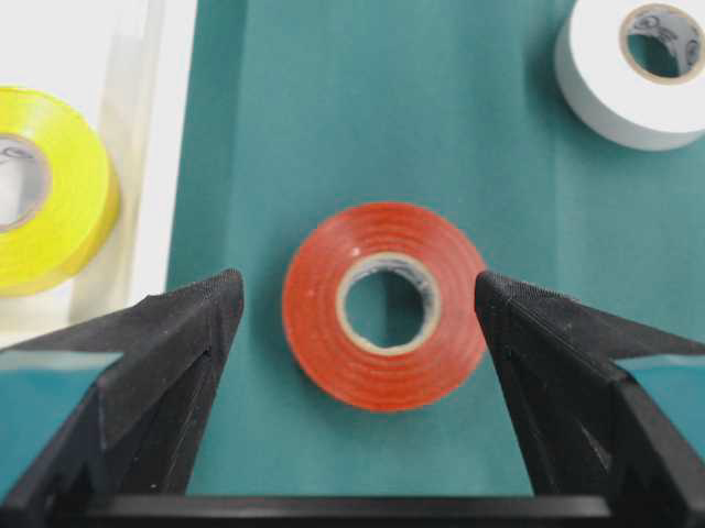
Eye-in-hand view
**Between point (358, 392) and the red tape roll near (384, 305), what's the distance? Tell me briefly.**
Close to 4.0 cm.

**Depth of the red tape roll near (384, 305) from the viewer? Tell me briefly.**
Estimated at 26.3 cm.

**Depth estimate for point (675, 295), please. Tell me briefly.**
Maybe 27.2 cm.

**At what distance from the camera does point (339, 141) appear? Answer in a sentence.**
Point (339, 141) sits about 27.9 cm away.

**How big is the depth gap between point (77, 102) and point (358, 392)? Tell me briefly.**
Around 3.6 cm, I think.

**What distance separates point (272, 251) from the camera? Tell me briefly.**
26.5 cm or so.

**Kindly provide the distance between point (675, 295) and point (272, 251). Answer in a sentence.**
It's about 15.7 cm.

